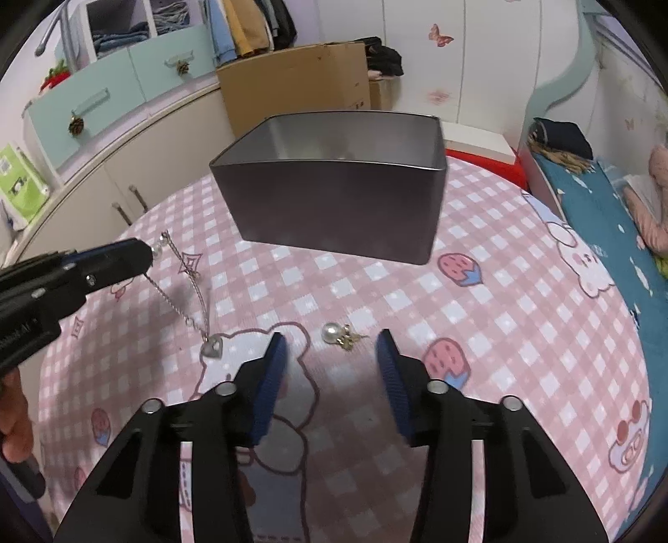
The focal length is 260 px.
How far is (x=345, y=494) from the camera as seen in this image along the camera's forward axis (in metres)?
0.09

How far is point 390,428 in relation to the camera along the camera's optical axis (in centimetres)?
10.4

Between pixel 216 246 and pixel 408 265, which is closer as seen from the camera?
pixel 408 265

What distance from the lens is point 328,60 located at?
526mm

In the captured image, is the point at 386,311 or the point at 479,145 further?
the point at 479,145

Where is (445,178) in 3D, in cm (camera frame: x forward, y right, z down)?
(11.1, 5.7, -4.9)

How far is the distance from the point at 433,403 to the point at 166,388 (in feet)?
0.49

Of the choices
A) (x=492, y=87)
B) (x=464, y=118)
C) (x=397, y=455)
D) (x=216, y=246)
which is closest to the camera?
(x=397, y=455)

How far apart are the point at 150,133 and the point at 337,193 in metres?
0.77

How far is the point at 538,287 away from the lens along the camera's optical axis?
0.13 m

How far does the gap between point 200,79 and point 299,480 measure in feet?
3.81

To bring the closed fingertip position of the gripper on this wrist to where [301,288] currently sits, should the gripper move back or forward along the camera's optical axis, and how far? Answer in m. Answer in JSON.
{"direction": "forward", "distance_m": 0.031}

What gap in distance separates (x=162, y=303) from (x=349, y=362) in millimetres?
146

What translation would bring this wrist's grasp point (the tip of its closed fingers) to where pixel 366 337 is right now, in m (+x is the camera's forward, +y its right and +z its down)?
(0.006, 0.019, -0.005)

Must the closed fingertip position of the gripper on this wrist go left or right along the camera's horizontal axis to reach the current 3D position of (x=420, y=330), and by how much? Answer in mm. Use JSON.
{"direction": "right", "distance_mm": 48}

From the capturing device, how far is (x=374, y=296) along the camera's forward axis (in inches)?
5.89

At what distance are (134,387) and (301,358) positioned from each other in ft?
0.40

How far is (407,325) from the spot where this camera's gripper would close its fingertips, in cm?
4.3

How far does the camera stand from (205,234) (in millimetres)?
209

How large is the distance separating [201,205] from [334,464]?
257mm

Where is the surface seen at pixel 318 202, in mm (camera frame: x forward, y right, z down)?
(144, -6, -43)

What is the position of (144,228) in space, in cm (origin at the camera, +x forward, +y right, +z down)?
(23.9, -21.4, -5.7)

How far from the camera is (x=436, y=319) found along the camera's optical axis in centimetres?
13.5

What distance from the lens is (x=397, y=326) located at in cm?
13.6

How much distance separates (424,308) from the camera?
14.0 cm

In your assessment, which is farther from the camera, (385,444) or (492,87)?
(492,87)

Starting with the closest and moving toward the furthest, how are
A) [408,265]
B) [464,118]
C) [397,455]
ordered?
[397,455]
[408,265]
[464,118]
